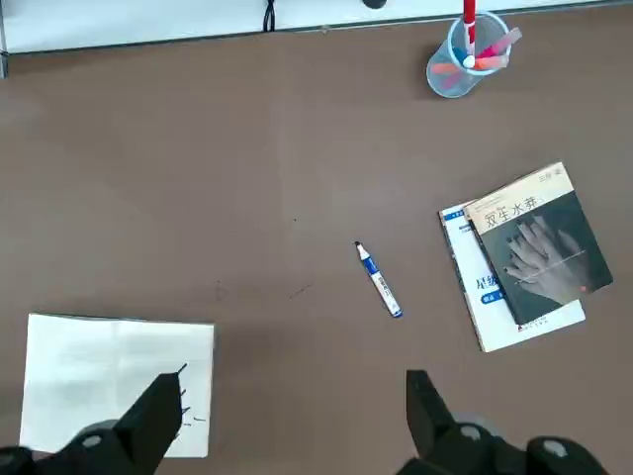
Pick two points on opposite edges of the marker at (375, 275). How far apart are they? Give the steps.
Physical size ≈ 13.8 cm
Edge pixels: (357, 242), (399, 317)
Size in the image = √((399 − 357)² + (317 − 242)²) = 86 px
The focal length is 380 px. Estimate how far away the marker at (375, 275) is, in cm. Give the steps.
Distance = focal length × physical size / size in the image = 380 × 13.8 / 86 = 61.0 cm
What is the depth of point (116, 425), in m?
0.108
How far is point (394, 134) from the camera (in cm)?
62.1
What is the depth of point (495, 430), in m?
0.618
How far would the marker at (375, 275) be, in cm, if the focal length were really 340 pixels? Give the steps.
Distance = focal length × physical size / size in the image = 340 × 13.8 / 86 = 54.6 cm
